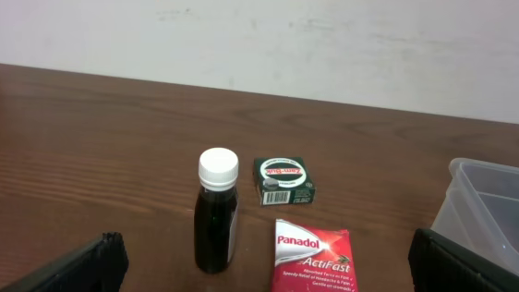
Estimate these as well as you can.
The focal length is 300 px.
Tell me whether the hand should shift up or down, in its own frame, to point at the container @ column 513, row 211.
down

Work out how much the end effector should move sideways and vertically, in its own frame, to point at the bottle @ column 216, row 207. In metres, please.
left 0.033 metres, down 0.075 metres

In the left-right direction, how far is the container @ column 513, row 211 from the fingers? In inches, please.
right 10.5 inches

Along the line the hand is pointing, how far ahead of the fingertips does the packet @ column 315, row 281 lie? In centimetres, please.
9.0 centimetres

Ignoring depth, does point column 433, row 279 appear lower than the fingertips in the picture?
yes

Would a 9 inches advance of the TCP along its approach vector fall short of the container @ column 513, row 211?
no

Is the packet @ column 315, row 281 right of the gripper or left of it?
right

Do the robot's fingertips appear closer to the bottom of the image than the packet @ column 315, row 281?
no

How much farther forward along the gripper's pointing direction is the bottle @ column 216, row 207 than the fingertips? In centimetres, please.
11.2 centimetres

